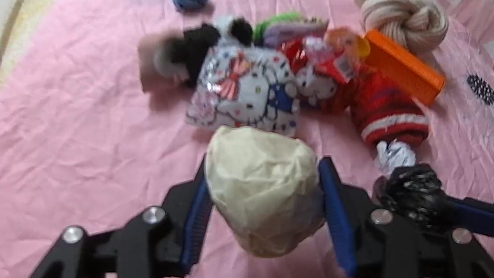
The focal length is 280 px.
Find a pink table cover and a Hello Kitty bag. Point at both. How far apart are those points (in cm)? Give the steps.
Pink table cover: pixel (75, 146), depth ≈ 15.2 cm
Hello Kitty bag: pixel (246, 86), depth ≈ 16.4 cm
Offset across the image ≈ 12.1 cm
Depth offset = 16.4 - 15.2 = 1.2 cm
Total distance = √(offset across the image² + depth offset²) = √(12.1² + 1.2²) = 12.2 cm
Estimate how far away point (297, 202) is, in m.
0.084
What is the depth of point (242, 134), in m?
0.101
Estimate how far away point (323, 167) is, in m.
0.103
